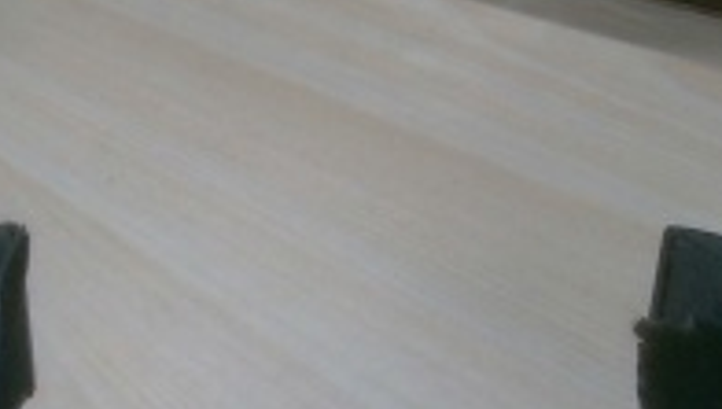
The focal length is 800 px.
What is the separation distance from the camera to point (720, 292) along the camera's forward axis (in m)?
0.089

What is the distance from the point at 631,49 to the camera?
26.2 cm

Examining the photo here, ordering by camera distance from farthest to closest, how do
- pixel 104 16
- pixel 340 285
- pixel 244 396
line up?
pixel 104 16, pixel 340 285, pixel 244 396

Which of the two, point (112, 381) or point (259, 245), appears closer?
point (112, 381)

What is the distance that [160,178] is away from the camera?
23.8 centimetres

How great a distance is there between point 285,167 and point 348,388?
0.078 meters

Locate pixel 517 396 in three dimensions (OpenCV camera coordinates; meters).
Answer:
(0.033, 0.041, 0.178)

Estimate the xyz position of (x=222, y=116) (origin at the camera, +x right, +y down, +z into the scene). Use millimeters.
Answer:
(-45, -29, 258)

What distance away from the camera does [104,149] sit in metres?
0.251

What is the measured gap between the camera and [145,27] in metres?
0.300

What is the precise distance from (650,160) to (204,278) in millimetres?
124

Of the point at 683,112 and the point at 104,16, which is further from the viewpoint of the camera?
the point at 104,16

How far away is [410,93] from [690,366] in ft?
0.571

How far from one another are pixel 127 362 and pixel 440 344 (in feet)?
0.248

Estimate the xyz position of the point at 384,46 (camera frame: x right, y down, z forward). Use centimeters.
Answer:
(0.7, -5.4, 27.6)

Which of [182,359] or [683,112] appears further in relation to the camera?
[683,112]

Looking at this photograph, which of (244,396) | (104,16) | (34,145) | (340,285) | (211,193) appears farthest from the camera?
(104,16)

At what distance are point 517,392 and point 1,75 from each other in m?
0.220

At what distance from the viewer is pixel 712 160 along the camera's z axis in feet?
0.736

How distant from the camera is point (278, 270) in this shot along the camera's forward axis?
0.209m

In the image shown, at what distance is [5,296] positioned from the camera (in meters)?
0.083

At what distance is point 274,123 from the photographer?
252 millimetres

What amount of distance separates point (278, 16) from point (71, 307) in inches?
5.53
